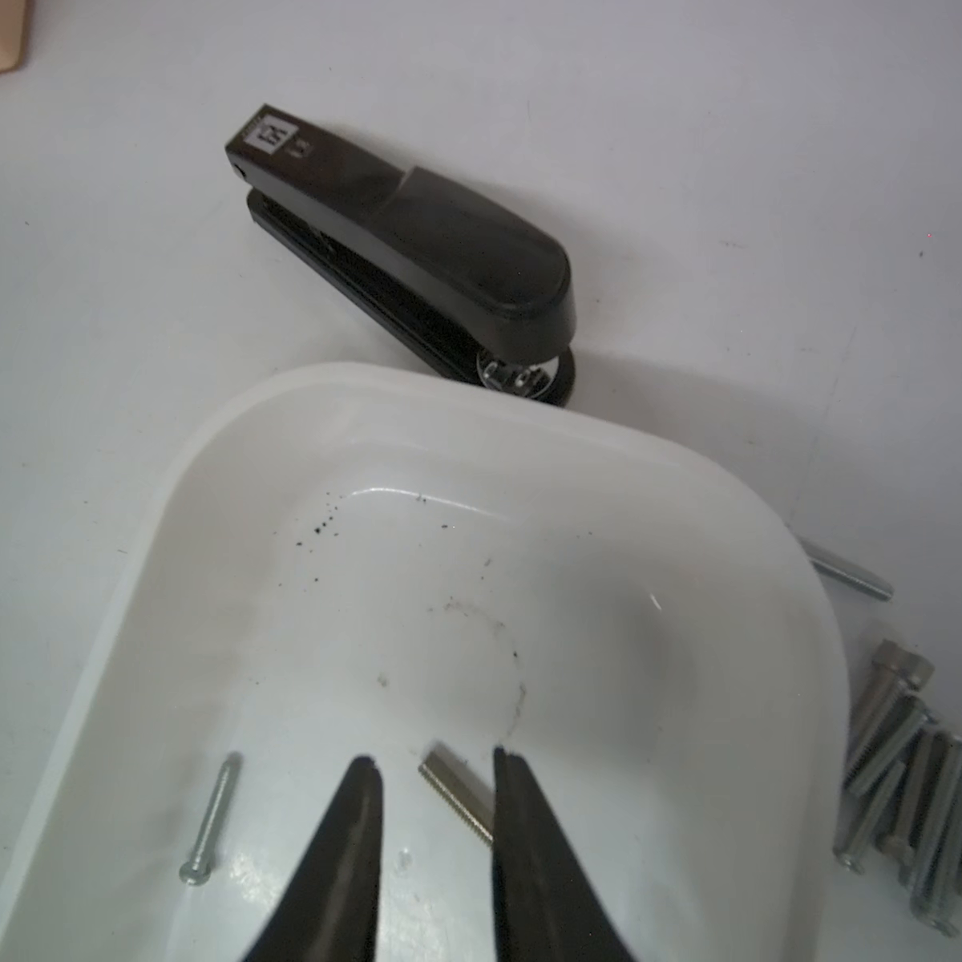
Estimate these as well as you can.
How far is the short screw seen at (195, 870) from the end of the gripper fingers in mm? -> 123 millimetres
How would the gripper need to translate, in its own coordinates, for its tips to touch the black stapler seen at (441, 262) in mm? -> Right 4 millimetres, up 71 millimetres, forward 99 millimetres
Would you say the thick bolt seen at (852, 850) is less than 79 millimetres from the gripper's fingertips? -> No
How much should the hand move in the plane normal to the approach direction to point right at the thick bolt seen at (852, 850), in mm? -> Right 121 millimetres, down 68 millimetres
